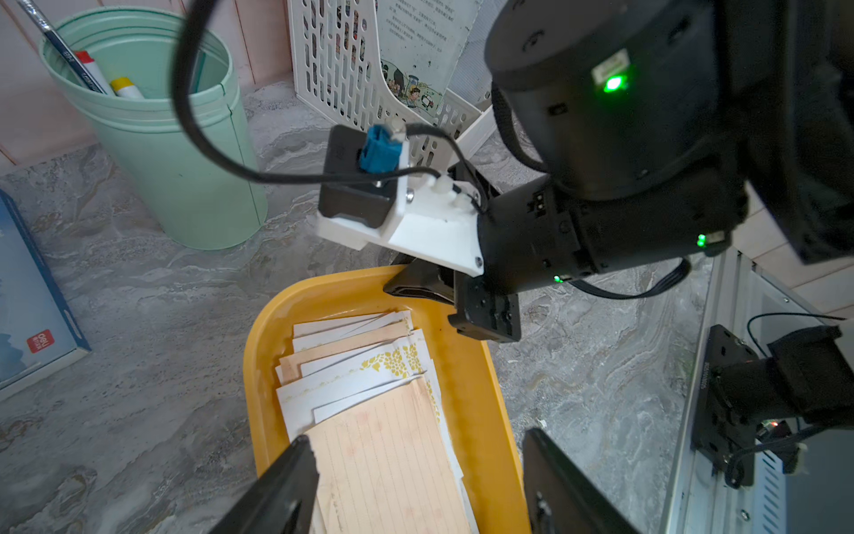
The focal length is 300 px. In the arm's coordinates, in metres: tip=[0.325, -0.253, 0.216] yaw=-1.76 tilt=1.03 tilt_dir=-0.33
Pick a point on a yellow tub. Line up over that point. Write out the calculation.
Yellow tub: at (487, 481)
Where the gripper would land: (370, 458)
Error right in the image ≈ 0.096 m
Error up in the image ≈ -0.016 m
Image right, in the arm's axes = (cos(yaw), sin(yaw)) = (cos(-1.76), sin(-1.76)) = (-0.188, -0.982)
Image up, in the arm's axes = (-sin(yaw), cos(yaw)) = (0.982, -0.188)
Move = error right · image right + error up · image up = 0.096 · (-0.188, -0.982) + (-0.016) · (0.982, -0.188) = (-0.034, -0.091) m
Target = tip + move = (0.325, -0.253) + (-0.034, -0.091) = (0.291, -0.344) m
Length of the move = √((-0.034)² + (-0.091)²) = 0.097 m
Lined up before moving (within 0.02 m)? 0.097 ≥ 0.02, so no
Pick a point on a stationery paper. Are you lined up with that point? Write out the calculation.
Stationery paper: at (387, 488)
Where the gripper would land: (370, 458)
Error right in the image ≈ 0.015 m
Error up in the image ≈ -0.020 m
Image right, in the arm's axes = (cos(yaw), sin(yaw)) = (cos(-1.76), sin(-1.76)) = (-0.188, -0.982)
Image up, in the arm's axes = (-sin(yaw), cos(yaw)) = (0.982, -0.188)
Move = error right · image right + error up · image up = 0.015 · (-0.188, -0.982) + (-0.020) · (0.982, -0.188) = (-0.022, -0.011) m
Target = tip + move = (0.325, -0.253) + (-0.022, -0.011) = (0.303, -0.264) m
Length of the move = √((-0.022)² + (-0.011)²) = 0.025 m
Lined up (within 0.02 m)? 0.025 ≥ 0.02, so no
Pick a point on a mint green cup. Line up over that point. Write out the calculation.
Mint green cup: at (209, 208)
Where the gripper would land: (370, 458)
Error right in the image ≈ -0.160 m
Error up in the image ≈ 0.176 m
Image right, in the arm's axes = (cos(yaw), sin(yaw)) = (cos(-1.76), sin(-1.76)) = (-0.188, -0.982)
Image up, in the arm's axes = (-sin(yaw), cos(yaw)) = (0.982, -0.188)
Move = error right · image right + error up · image up = -0.160 · (-0.188, -0.982) + 0.176 · (0.982, -0.188) = (0.203, 0.124) m
Target = tip + move = (0.325, -0.253) + (0.203, 0.124) = (0.528, -0.129) m
Length of the move = √(0.203² + 0.124²) = 0.238 m
Lined up before moving (within 0.02 m)? 0.238 ≥ 0.02, so no
